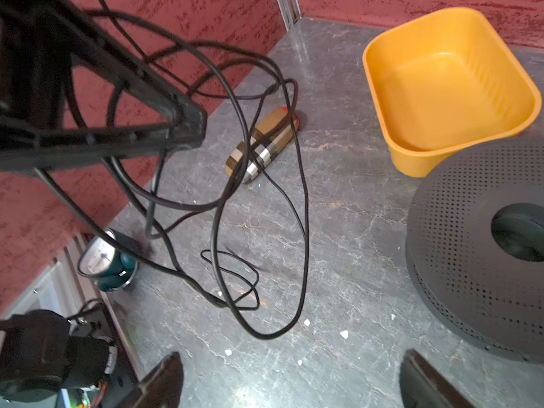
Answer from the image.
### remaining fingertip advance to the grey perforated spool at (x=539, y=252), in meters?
About 0.154 m.

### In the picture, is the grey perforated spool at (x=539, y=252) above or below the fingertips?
Above.

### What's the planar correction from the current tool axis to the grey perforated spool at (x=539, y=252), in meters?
Right: 0.254 m, then down: 0.056 m.

